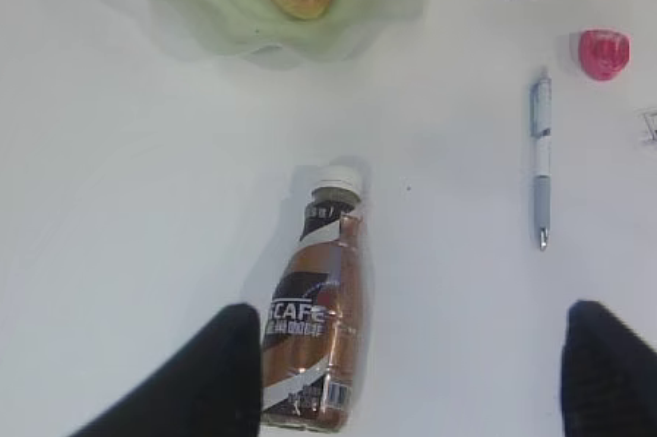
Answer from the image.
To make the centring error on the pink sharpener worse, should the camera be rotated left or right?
left

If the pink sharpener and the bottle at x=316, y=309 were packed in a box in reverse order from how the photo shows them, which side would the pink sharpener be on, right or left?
left

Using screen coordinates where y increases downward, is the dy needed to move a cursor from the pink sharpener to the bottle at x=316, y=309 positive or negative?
positive

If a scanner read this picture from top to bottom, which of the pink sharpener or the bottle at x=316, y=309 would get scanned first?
the pink sharpener

